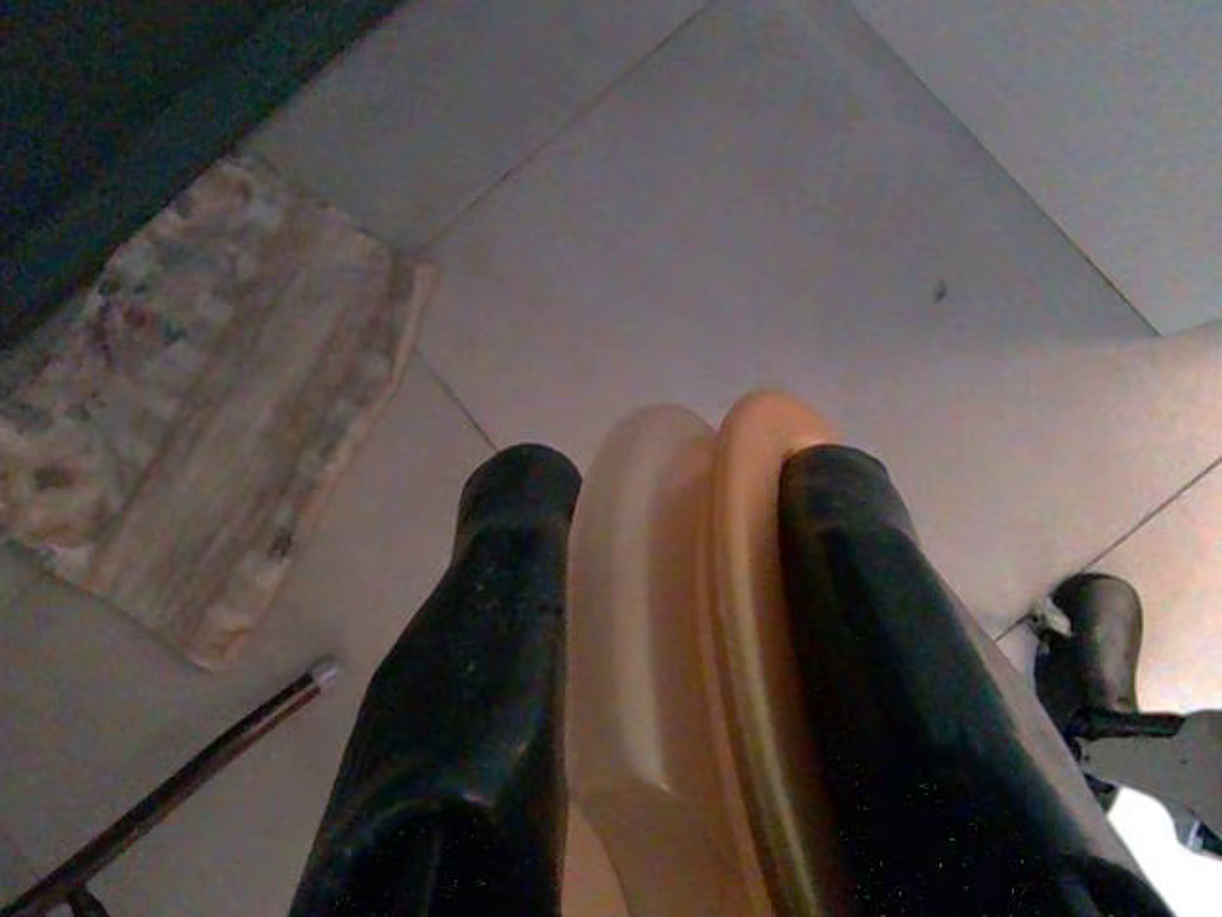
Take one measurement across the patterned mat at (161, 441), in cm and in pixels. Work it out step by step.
Physical size ≈ 35.8 cm
Edges: (73, 582), (313, 200)
Size in pixels = √((313 − 73)² + (582 − 200)²) = 451 px
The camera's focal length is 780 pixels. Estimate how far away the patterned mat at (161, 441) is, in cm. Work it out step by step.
Depth = focal length × physical size / size in pixels = 780 × 35.8 / 451 = 61.9 cm
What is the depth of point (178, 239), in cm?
61.2
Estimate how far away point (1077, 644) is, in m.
0.55
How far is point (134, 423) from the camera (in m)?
0.61
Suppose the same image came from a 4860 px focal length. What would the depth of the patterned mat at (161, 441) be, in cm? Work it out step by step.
Depth = focal length × physical size / size in pixels = 4860 × 35.8 / 451 = 385.8 cm
